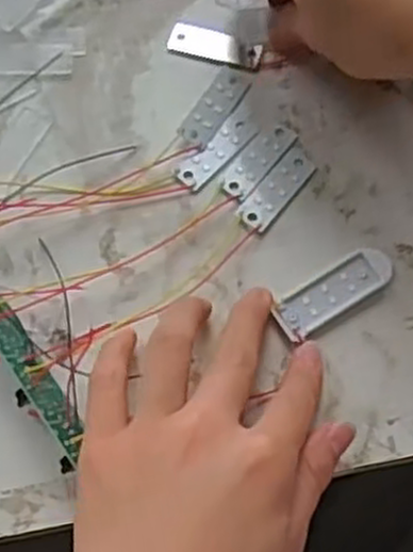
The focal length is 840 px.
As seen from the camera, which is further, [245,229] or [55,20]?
[55,20]

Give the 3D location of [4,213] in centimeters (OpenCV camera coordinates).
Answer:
(-9.3, -2.8, 39.2)

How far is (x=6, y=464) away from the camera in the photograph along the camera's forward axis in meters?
0.356

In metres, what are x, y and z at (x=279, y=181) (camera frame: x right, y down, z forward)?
(0.034, -0.044, 0.404)

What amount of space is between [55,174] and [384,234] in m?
0.158

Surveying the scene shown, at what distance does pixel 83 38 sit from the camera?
0.440 m

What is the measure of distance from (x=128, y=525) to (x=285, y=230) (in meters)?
0.167

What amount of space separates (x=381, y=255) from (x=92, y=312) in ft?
0.439

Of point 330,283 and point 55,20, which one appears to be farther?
point 55,20

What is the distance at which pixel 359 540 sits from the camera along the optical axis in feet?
2.837

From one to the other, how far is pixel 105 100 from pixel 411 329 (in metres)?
0.185

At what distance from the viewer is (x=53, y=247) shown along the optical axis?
1.296 feet

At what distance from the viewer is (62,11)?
0.443 meters

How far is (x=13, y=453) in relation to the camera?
0.357 m

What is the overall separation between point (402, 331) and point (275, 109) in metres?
0.127

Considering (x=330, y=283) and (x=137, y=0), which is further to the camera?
(x=137, y=0)

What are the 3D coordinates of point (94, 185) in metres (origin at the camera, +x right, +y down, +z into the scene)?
(-0.054, -0.042, 0.406)

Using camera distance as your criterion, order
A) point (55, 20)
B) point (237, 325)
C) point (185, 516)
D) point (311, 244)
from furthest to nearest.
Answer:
point (55, 20) → point (311, 244) → point (237, 325) → point (185, 516)

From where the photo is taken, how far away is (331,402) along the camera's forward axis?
1.195 ft

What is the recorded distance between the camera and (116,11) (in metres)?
0.445

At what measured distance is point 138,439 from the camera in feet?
1.014

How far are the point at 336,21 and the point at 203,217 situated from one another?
0.342 feet

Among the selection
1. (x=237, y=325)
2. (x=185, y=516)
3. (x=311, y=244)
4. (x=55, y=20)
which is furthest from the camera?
(x=55, y=20)
